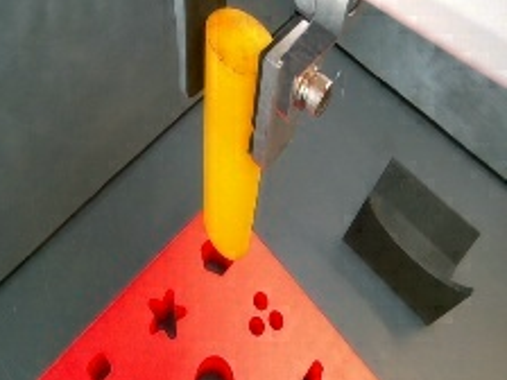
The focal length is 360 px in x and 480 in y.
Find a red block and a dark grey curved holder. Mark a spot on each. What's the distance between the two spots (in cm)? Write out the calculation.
Red block: pixel (218, 365), depth ~ 34.2 cm
Dark grey curved holder: pixel (410, 234), depth ~ 45.2 cm
Difference across the image ~ 26.3 cm
Depth difference = 45.2 - 34.2 = 11.0 cm
Distance = sqrt(difference across the image**2 + depth difference**2) = sqrt(26.3**2 + 11.0**2) = 28.5 cm
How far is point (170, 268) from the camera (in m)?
0.362
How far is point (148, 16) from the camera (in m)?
0.459
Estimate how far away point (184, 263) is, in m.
0.366
